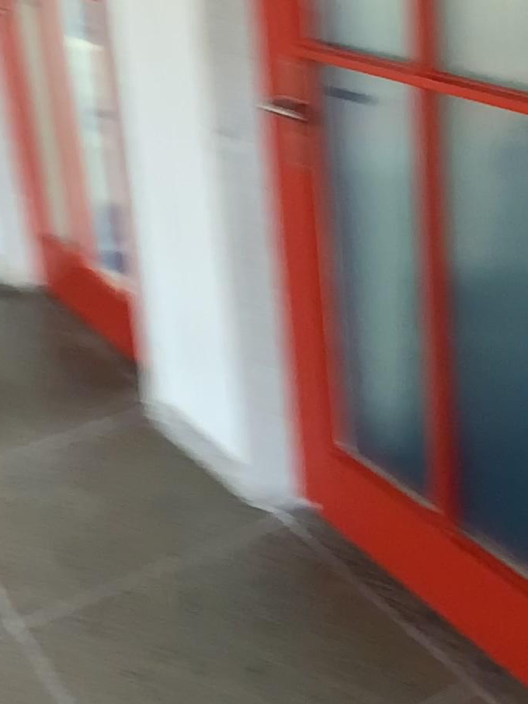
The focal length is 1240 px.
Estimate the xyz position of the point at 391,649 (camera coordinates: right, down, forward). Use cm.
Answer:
(24, 56, 242)

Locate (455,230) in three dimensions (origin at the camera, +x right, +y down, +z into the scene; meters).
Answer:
(0.32, -0.20, 2.07)

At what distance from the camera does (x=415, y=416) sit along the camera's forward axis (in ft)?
7.71

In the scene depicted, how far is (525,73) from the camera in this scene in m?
1.85

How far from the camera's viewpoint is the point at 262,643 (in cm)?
247

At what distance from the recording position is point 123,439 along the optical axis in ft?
10.5

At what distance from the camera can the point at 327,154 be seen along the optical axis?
260cm

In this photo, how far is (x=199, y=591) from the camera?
2636 mm

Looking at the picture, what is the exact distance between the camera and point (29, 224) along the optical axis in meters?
3.83

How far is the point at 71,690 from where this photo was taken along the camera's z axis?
7.86ft

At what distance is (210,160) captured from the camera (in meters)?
2.57

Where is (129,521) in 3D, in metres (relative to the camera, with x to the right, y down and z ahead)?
(-0.30, 0.38, 2.88)
